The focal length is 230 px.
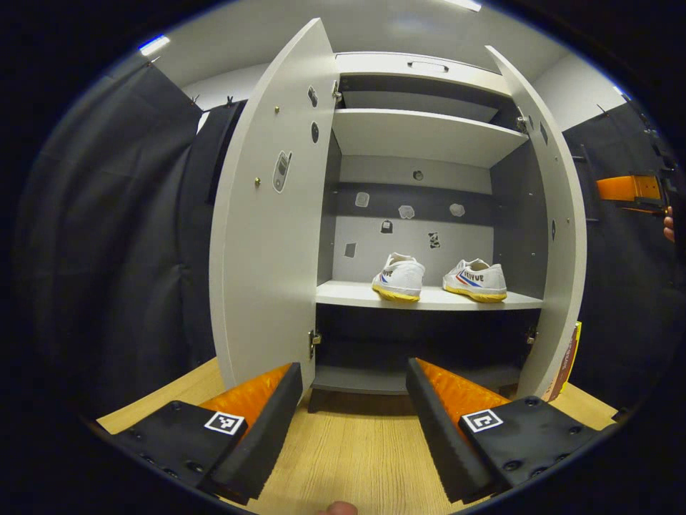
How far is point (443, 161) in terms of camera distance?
2.002 ft

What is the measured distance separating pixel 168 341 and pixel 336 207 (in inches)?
35.18

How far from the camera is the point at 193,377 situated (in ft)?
1.565

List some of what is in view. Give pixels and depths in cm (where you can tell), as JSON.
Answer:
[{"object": "wooden floor", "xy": [353, 458]}, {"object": "cabinet", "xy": [421, 136], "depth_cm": 48.0}]

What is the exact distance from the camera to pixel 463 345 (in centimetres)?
55.0

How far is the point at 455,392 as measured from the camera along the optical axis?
0.089 metres

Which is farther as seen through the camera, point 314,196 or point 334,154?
point 334,154

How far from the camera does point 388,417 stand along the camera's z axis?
0.389m

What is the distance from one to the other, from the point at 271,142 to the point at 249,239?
0.364 ft

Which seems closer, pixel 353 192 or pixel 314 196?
pixel 314 196

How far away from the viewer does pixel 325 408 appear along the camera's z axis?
16.79 inches

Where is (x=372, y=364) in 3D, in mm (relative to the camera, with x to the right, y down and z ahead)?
(66, 281, 472)

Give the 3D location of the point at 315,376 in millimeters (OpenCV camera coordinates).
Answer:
(-60, 277, 409)

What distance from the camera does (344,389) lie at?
37.1cm

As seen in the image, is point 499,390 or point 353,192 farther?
point 353,192

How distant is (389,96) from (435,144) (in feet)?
0.703

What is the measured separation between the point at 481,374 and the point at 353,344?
35.3 centimetres

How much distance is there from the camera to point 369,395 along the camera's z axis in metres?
0.482
